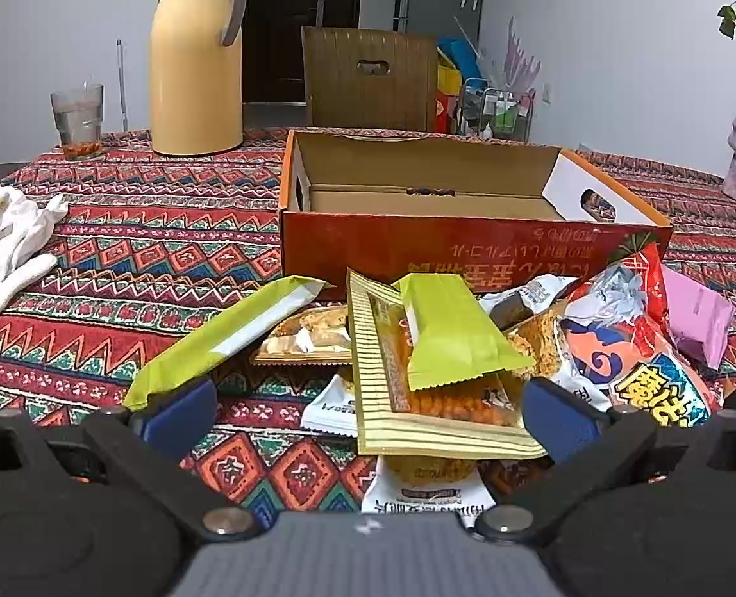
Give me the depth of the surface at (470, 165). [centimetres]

Approximately 53.2 cm

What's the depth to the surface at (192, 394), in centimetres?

Approximately 12.1 cm

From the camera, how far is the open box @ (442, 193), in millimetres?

Approximately 547 mm

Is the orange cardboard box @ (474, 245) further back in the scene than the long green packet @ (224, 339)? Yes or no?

Yes

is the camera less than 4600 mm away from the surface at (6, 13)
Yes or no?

Yes

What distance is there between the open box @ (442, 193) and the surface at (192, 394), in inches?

Approximately 18.5 in

